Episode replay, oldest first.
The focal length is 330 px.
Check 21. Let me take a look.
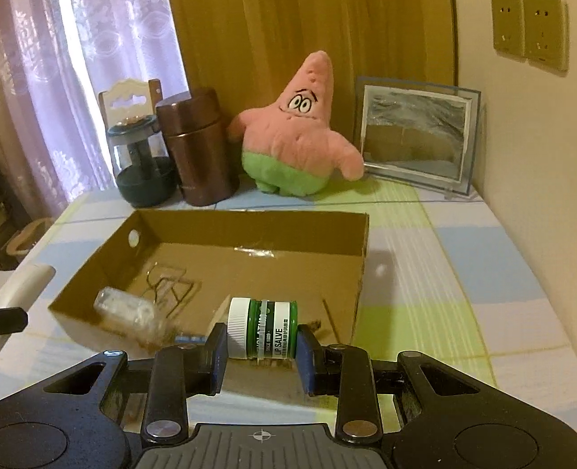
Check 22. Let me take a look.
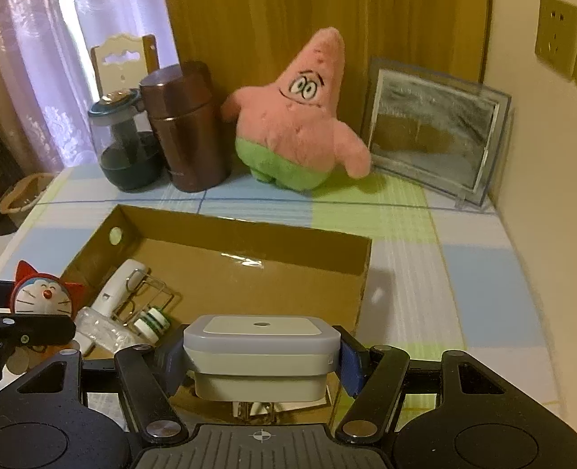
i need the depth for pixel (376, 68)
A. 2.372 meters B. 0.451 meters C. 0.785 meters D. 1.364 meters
B. 0.451 meters
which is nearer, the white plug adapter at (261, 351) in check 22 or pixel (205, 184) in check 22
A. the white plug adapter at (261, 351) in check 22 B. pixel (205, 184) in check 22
A. the white plug adapter at (261, 351) in check 22
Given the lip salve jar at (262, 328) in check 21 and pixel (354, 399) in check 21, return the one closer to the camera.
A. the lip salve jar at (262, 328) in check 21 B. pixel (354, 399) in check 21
B. pixel (354, 399) in check 21
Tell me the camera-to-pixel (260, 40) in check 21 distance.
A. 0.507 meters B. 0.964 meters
A. 0.507 meters
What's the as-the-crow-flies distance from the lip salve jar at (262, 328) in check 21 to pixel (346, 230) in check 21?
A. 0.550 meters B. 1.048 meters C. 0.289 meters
C. 0.289 meters
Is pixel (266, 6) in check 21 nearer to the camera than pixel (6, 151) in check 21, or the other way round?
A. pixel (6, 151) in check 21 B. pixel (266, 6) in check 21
B. pixel (266, 6) in check 21
